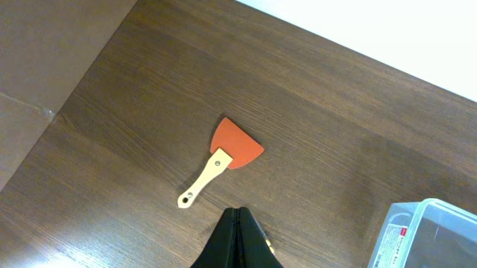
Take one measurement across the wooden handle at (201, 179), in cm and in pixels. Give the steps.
Physical size ≈ 12.8 cm
Edges: (178, 205), (226, 153)
Size in the image = √((226 - 178)² + (205 - 153)²) = 71 px
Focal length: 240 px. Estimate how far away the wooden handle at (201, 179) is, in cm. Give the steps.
Depth = focal length × physical size / size in the image = 240 × 12.8 / 71 = 43.3 cm
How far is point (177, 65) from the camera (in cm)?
52.2
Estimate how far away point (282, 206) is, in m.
0.443
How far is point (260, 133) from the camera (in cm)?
47.8
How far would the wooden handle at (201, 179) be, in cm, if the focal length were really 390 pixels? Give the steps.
Depth = focal length × physical size / size in the image = 390 × 12.8 / 71 = 70.3 cm
